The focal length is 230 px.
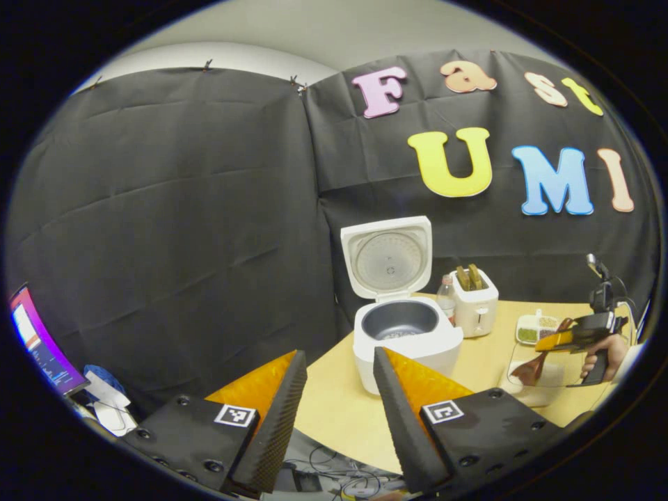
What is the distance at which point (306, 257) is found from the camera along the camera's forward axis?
115.1 cm

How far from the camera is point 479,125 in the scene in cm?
66.8

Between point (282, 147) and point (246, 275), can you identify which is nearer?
point (246, 275)

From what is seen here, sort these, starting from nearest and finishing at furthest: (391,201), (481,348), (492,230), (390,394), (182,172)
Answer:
(390,394) < (481,348) < (182,172) < (492,230) < (391,201)

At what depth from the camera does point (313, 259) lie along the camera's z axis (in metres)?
1.187

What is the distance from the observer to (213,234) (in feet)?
2.587

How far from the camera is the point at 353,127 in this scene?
1044mm

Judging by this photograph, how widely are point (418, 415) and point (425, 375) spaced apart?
36 millimetres

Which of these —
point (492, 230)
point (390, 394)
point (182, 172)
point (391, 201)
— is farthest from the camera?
point (391, 201)

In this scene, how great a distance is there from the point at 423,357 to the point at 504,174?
867 mm

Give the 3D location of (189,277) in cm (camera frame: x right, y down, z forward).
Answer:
(-54.2, 11.4, 70.4)

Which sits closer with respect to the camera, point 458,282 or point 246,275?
point 458,282

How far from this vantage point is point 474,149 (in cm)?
72.4

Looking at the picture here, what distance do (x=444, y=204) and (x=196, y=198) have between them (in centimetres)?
105.0

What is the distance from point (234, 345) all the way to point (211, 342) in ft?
0.376

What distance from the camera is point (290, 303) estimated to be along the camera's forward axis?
41.76 inches

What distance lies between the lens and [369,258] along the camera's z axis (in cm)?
67.7

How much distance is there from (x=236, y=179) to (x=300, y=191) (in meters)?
0.369

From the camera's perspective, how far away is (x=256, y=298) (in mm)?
921

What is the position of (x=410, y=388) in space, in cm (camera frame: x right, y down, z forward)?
(3.6, 7.5, 8.2)

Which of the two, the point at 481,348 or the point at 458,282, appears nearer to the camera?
the point at 481,348

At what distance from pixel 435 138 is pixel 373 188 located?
0.435 metres

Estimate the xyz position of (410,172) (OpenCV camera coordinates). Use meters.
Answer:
(0.357, -0.420, 0.947)
